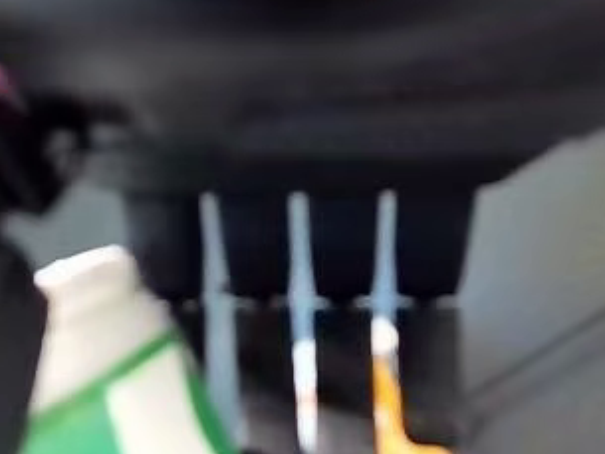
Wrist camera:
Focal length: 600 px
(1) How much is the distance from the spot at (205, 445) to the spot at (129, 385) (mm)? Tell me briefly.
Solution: Roughly 16 mm in a straight line.
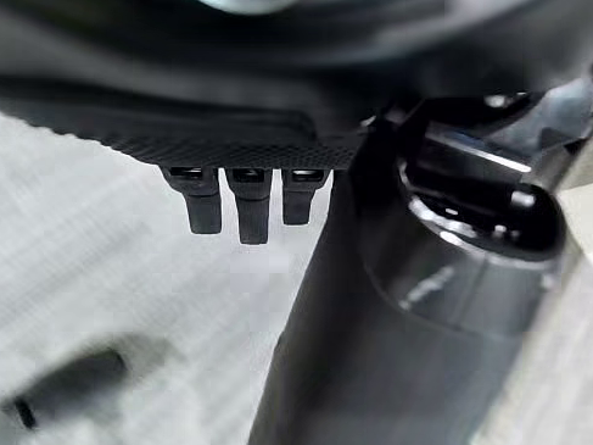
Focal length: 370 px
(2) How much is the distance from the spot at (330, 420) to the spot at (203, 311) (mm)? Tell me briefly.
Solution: Roughly 565 mm in a straight line.
